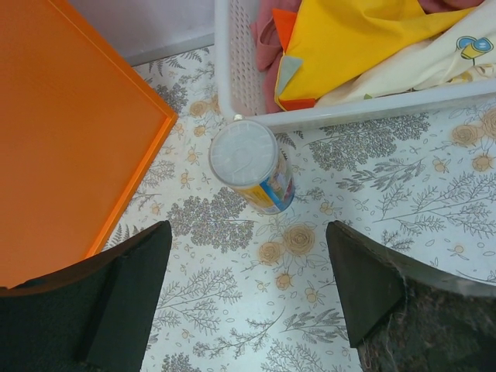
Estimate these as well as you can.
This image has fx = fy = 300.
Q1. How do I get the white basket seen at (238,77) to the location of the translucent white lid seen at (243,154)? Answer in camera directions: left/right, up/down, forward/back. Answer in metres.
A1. Right: 0.009 metres, down: 0.108 metres, back: 0.100 metres.

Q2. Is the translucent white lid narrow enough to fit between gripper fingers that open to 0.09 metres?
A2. Yes.

